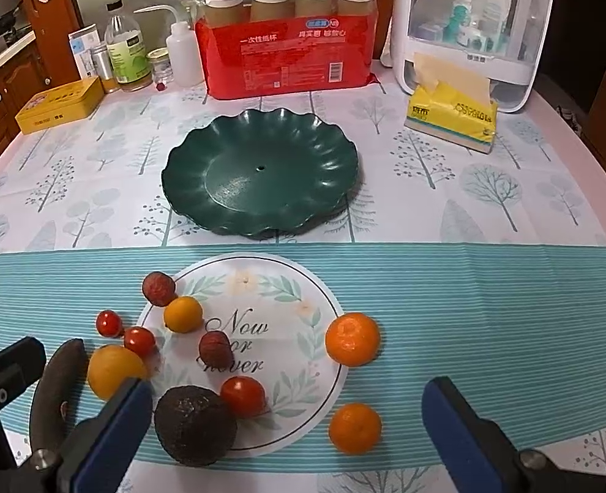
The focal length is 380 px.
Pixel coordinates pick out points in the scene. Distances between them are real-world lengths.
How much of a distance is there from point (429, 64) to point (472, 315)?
385mm

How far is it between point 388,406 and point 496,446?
0.224 metres

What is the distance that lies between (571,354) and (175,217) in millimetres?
467

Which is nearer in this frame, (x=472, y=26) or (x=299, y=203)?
(x=299, y=203)

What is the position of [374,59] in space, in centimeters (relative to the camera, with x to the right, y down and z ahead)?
(15.1, -39.4, 70.7)

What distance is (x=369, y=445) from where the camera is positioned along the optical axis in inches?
9.57

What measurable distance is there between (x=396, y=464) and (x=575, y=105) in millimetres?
2846

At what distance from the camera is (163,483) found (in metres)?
0.240

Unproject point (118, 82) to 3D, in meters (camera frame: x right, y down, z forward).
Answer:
(-0.372, -0.344, 0.649)

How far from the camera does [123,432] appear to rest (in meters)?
0.089

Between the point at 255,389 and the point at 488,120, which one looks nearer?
the point at 255,389

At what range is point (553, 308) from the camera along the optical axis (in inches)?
13.21

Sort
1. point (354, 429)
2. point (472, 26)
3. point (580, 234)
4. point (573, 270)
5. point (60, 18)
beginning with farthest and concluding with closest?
1. point (60, 18)
2. point (472, 26)
3. point (580, 234)
4. point (573, 270)
5. point (354, 429)

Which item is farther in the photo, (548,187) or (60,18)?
(60,18)

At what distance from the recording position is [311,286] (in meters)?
0.361

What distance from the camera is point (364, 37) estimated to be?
1.765 feet

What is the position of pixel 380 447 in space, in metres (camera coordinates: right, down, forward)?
(0.063, 0.158, 0.261)

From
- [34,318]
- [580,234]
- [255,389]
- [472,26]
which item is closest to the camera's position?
[255,389]

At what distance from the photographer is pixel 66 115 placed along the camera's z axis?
597mm

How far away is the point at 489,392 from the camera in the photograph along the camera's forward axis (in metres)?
0.285

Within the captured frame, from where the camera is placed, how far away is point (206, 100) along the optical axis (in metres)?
0.606

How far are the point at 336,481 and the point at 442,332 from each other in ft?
0.539

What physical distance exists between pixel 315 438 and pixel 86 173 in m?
0.485
